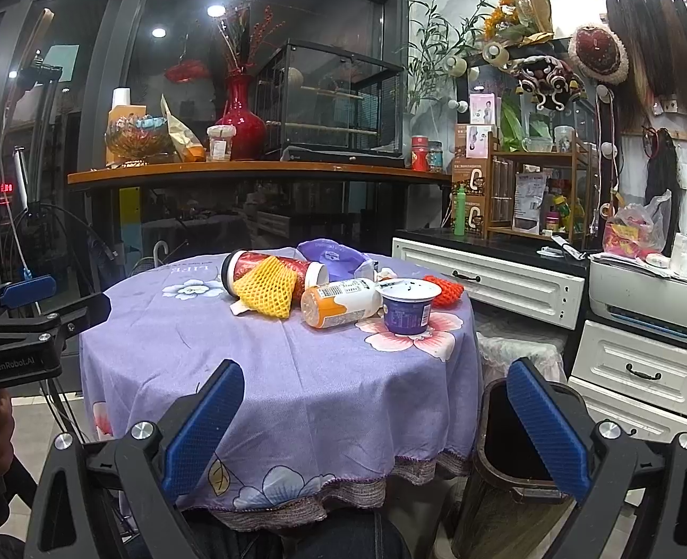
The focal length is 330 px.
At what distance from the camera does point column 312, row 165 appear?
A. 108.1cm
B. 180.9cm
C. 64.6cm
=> A.
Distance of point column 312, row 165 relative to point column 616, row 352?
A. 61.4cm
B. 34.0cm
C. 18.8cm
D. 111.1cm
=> D.
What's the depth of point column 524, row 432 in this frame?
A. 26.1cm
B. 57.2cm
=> B.
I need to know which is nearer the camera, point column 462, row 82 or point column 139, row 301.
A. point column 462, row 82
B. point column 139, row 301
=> B.
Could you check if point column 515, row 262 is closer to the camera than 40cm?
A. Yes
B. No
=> B.
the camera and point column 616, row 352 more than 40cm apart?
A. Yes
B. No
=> A.
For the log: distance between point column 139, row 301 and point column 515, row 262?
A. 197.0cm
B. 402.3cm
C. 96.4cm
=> C.
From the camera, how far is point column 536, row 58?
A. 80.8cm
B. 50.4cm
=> A.
